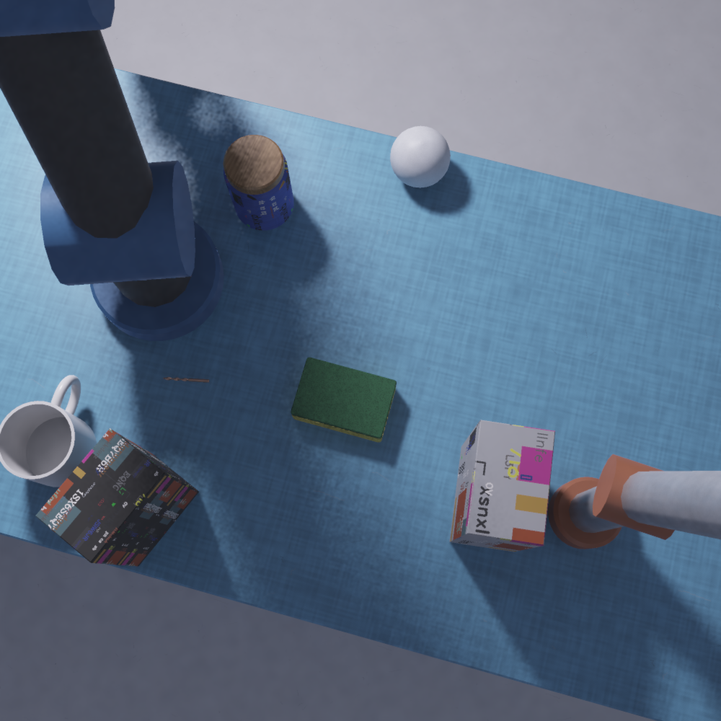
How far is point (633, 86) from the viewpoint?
1.782 m

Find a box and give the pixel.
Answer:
[503, 487]

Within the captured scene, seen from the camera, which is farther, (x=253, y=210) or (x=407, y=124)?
(x=407, y=124)

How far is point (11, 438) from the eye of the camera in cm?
89.8

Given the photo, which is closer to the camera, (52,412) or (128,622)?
(52,412)

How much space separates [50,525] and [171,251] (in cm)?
25.9

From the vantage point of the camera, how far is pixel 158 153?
1.025 m

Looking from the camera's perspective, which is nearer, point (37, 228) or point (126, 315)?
point (126, 315)

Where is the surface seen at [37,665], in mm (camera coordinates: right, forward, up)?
(-553, 1520, -521)

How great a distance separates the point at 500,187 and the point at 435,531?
1.293 ft

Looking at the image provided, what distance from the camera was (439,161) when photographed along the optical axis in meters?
0.961

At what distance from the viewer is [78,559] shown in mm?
1563

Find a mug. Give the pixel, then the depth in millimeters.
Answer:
[46,438], 941 millimeters

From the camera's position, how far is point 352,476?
3.065 ft

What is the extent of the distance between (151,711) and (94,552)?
872 millimetres

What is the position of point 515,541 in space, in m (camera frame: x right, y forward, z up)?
(0.134, 0.765, -0.156)

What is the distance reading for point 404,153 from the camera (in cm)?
95.9

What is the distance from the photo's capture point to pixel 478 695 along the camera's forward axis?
1.505 metres

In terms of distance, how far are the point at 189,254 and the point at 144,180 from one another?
104 mm
